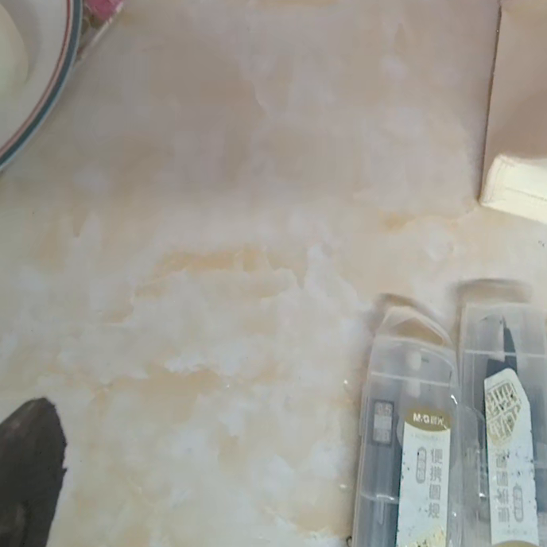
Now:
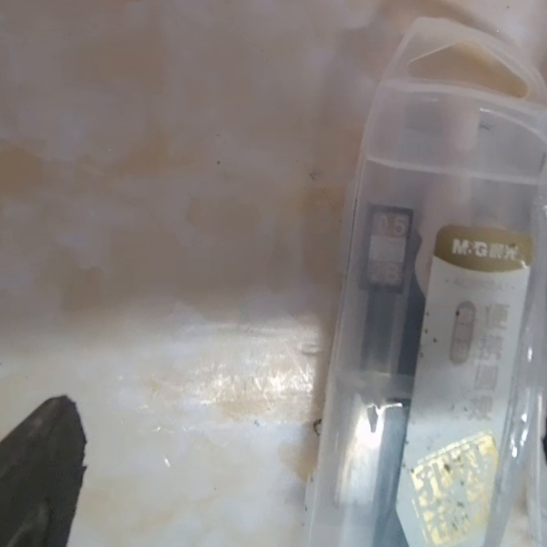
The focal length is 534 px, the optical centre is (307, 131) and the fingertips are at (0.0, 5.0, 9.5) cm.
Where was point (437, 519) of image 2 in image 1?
out of view
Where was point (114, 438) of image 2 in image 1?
[236, 545]
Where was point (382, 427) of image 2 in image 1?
[384, 523]
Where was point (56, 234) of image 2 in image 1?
[219, 415]
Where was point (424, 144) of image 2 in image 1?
[397, 366]
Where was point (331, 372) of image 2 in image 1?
[357, 498]
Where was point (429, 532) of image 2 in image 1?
out of view
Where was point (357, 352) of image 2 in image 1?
[370, 481]
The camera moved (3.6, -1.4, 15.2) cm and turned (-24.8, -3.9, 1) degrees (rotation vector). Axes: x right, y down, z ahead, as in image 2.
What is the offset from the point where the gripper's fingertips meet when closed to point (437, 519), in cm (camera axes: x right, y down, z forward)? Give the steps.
Match in image 1: out of view, so can't triangulate
Depth ≈ 11.8 cm
Right of the camera ≈ 2.9 cm
Down from the camera ≈ 8.0 cm
From the fingertips = (right, down, depth) - fingertips = (2.9, 8.0, 11.8) - (0.0, 5.0, 9.5) = (2.9, 3.0, 2.3) cm
Is that point where the fingertips would close? no
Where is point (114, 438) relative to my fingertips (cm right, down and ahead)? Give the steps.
Match in image 1: (236, 545)
Lens distortion: small, but non-square pixels can throw off triangulation
Depth ≈ 12.7 cm
Right of the camera ≈ -4.6 cm
Down from the camera ≈ 6.9 cm
From the fingertips = (right, down, depth) - fingertips = (-4.6, 6.9, 12.7) - (0.0, 5.0, 9.5) = (-4.6, 1.9, 3.2) cm
Is that point where the fingertips would close? no
